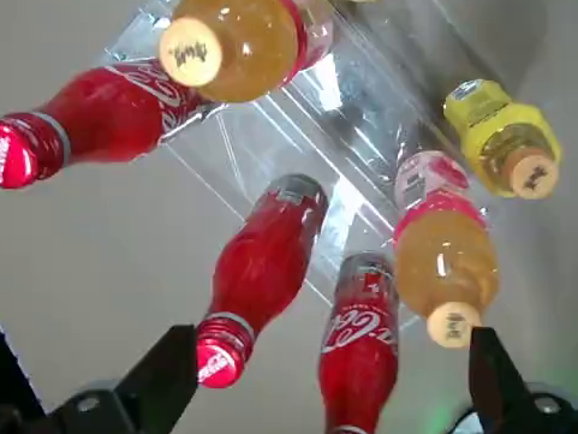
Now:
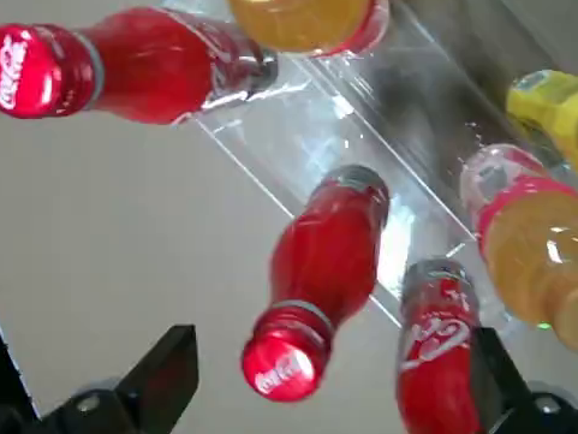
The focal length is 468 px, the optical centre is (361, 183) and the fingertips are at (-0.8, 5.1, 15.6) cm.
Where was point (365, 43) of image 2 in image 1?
[310, 63]
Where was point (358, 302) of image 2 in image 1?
[284, 303]
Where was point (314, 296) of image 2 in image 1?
[242, 308]
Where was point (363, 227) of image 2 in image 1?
[294, 239]
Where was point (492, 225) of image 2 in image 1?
[403, 234]
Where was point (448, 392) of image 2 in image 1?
[354, 376]
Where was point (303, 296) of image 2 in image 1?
[233, 308]
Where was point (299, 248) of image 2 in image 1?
[235, 265]
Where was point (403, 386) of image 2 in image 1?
[321, 366]
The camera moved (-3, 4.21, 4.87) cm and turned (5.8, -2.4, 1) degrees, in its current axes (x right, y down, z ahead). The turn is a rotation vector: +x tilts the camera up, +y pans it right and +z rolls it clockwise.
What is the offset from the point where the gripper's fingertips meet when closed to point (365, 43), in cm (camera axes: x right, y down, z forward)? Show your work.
Same point in image 1: (310, 63)
Lens distortion: small
Corrected for the turn = (310, 63) rotated by (-5.8, 2.4, -1) degrees = (329, 113)
Disparity in y = 113 - 43 = 70 px
Pixels from centre = 113 - 183 = -70 px
Depth = (focal length × move down - pixels from centre × move ahead) / disparity = (468 × 4.21 - (-70) × 4.87) / 70 = (1970.28 - (-340.9)) / 70 = 2311.18 / 70 = 33.0 cm
Right of the camera = (x - centre x) × depth / focal length = (365 - 361) × 33.0 / 468 = 0.3 cm
Down from the camera = (y - centre y) × depth / focal length = (43 - 183) × 33.0 / 468 = -9.9 cm
Offset = (right, down, depth) - fingertips = (0.3, -9.9, 33.0) - (-0.8, 5.1, 15.6) = (1.1, -15.0, 17.4) cm
Between the fingers? no
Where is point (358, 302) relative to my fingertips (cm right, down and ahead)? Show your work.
Same point in image 1: (284, 303)
Lens distortion: small
Corrected for the turn = (284, 303) rotated by (-5.8, 2.4, -1) degrees = (304, 355)
Disparity in x = 304 - 358 = -54 px
Pixels from centre = 304 - 361 = -57 px
Depth = (focal length × move right - pixels from centre × move ahead) / disparity = (468 × (-3) - (-57) × 4.87) / (-54) = (-1404 - (-277.59)) / (-54) = -1126.41 / (-54) = 20.9 cm
Right of the camera = (x - centre x) × depth / focal length = (358 - 361) × 20.9 / 468 = -0.1 cm
Down from the camera = (y - centre y) × depth / focal length = (302 - 183) × 20.9 / 468 = 5.3 cm
Offset = (right, down, depth) - fingertips = (-0.1, 5.3, 20.9) - (-0.8, 5.1, 15.6) = (0.7, 0.2, 5.3) cm
Between the fingers? no
